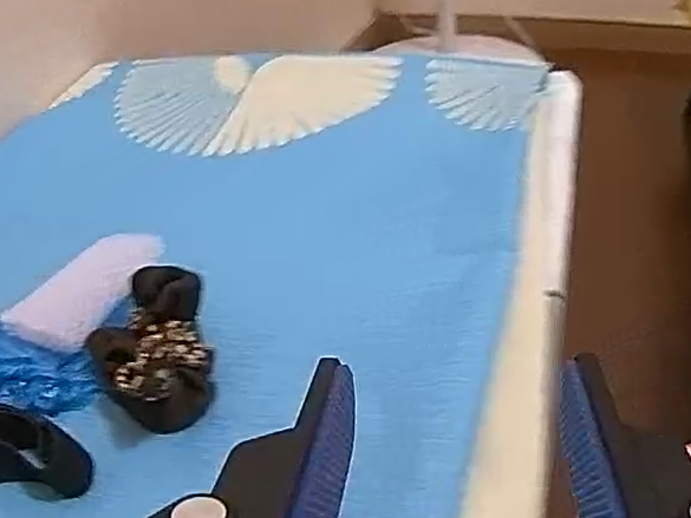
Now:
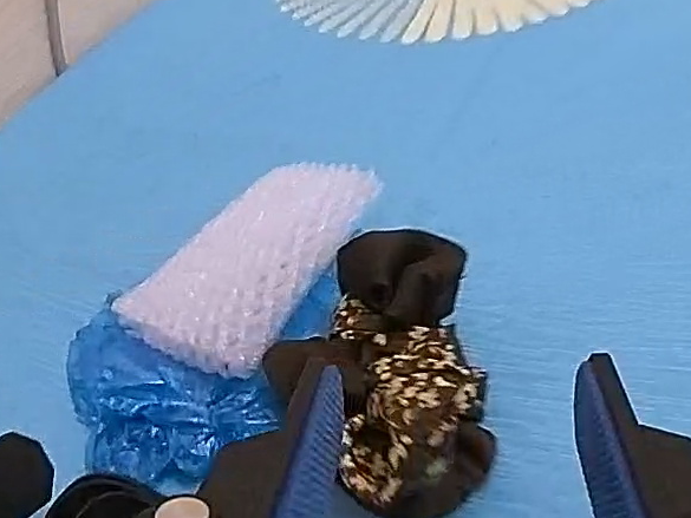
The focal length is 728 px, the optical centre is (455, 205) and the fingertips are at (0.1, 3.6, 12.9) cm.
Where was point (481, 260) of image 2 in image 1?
[220, 290]
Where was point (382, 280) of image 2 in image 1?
[151, 292]
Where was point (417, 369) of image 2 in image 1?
[164, 343]
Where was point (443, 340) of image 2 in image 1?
[186, 329]
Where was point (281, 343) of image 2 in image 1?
[97, 331]
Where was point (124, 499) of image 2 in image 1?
[8, 417]
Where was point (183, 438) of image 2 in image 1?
[39, 387]
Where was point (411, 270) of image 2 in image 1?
[167, 287]
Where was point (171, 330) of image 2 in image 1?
[36, 327]
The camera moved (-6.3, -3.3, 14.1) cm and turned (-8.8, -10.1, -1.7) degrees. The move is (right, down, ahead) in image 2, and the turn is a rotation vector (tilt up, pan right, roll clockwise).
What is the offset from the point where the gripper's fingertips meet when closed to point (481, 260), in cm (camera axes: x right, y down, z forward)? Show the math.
Same point in image 1: (220, 290)
Lens distortion: too large to triangulate
Depth by eye ≈ 24.8 cm
Right of the camera = (x − centre x) × depth / focal length = (481 − 455) × 24.8 / 728 = 0.9 cm
Down from the camera = (y − centre y) × depth / focal length = (260 − 205) × 24.8 / 728 = 1.9 cm
Offset = (right, down, depth) − fingertips = (0.9, 1.9, 24.8) − (0.1, 3.6, 12.9) = (0.8, -1.7, 11.9) cm
Is that point where the fingertips would close? no
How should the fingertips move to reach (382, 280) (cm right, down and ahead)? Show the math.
Same point in image 1: (151, 292)
Lens distortion: too large to triangulate
Depth by eye ≈ 19.4 cm
Right of the camera = (x − centre x) × depth / focal length = (382 − 455) × 19.4 / 728 = -1.9 cm
Down from the camera = (y − centre y) × depth / focal length = (280 − 205) × 19.4 / 728 = 2.0 cm
Offset = (right, down, depth) − fingertips = (-1.9, 2.0, 19.4) − (0.1, 3.6, 12.9) = (-2.0, -1.6, 6.5) cm
Is that point where the fingertips would close? no
